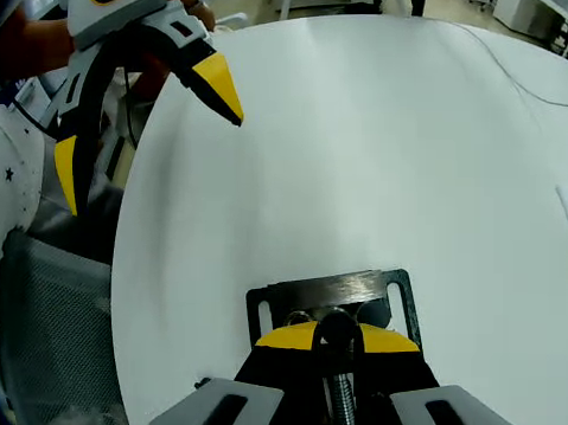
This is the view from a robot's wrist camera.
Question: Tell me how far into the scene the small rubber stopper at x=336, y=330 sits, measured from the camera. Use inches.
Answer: about 4.6 in

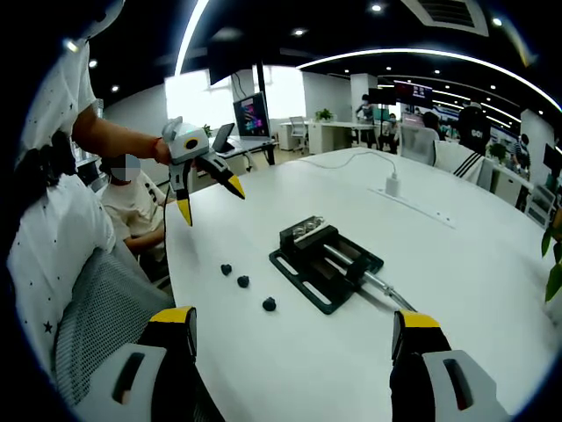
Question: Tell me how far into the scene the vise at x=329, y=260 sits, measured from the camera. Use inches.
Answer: about 11.1 in

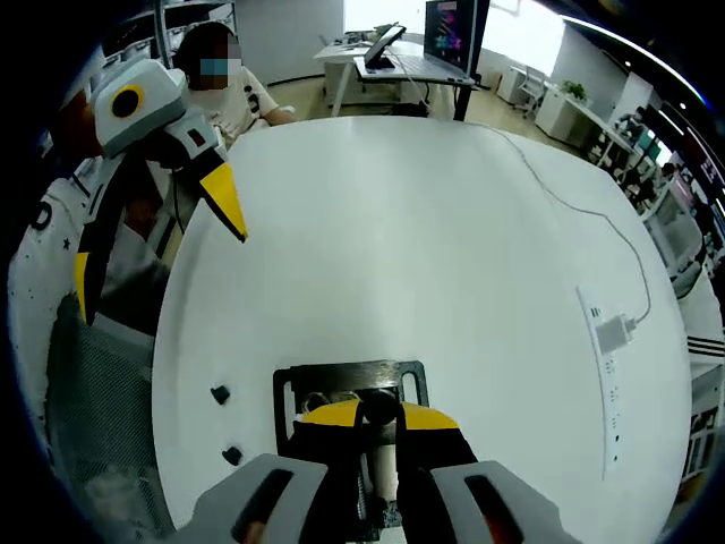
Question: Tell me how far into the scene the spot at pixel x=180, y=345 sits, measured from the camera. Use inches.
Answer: about 8.2 in

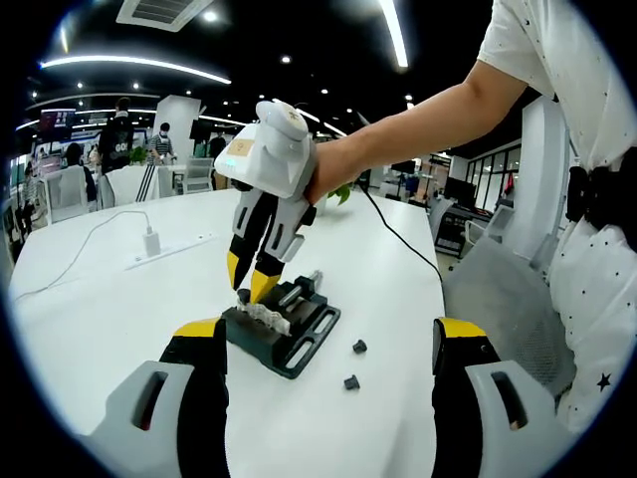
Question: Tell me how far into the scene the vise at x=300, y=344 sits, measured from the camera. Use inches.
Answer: about 9.7 in

